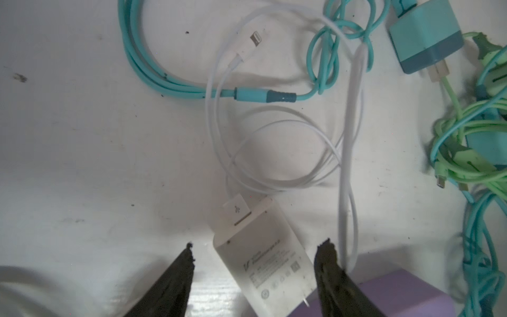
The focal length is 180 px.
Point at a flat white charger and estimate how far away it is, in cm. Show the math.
Location: (263, 261)
Edge pixels: (231, 274), (294, 234)
Size in pixels = sqrt((294 - 231)^2 + (274 - 234)^2) = 75 px
Actual size: about 4.5 cm
Distance from the camera = focal length * actual size / size in pixels = 180 * 4.5 / 75 = 10.8 cm
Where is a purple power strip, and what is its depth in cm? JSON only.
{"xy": [411, 290], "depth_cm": 13.7}
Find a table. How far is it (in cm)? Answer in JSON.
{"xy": [82, 137], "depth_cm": 11.3}
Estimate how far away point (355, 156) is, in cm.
15.3
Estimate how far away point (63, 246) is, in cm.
10.8
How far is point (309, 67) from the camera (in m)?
0.139
